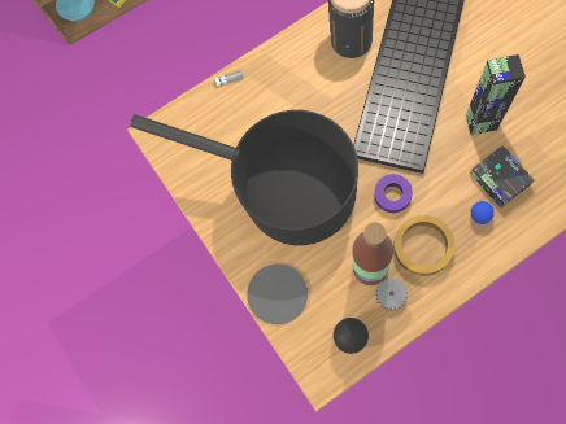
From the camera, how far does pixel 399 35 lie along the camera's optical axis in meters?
1.134

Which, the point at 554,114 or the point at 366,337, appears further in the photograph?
the point at 554,114

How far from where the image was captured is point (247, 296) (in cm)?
104.1

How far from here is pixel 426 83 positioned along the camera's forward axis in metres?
1.101

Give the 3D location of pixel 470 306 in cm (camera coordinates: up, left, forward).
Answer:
(-25.4, -50.2, 163.7)

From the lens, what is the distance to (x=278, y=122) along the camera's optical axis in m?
1.034

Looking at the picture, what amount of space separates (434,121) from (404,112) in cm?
5.5

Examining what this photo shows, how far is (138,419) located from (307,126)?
100.2 cm

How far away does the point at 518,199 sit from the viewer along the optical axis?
3.413ft

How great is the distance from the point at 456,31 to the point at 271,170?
42.4cm

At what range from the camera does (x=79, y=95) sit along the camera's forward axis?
1.946m

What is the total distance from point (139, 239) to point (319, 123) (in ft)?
3.030

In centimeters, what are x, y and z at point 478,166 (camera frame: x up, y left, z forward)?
(7.7, -32.9, 103.5)

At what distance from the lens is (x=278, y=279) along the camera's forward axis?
3.423 ft

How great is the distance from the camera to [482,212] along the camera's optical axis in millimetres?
1002
